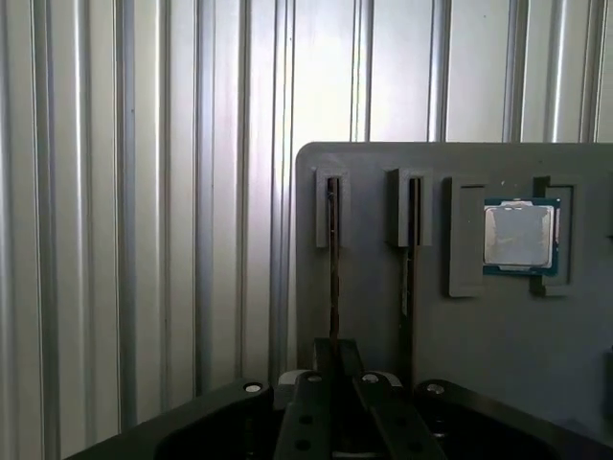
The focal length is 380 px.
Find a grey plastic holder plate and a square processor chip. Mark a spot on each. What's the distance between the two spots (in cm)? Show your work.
Grey plastic holder plate: pixel (524, 340), depth ≈ 19.3 cm
Square processor chip: pixel (520, 246), depth ≈ 18.1 cm
Difference in the image plane ≈ 5.0 cm
Depth difference = 19.3 − 18.1 = 1.2 cm
Total distance = √(difference in the image plane² + depth difference²) = √(5.0² + 1.2²) = 5.1 cm
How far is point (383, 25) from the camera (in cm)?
18.8
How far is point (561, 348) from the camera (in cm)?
19.4
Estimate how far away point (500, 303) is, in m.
0.19
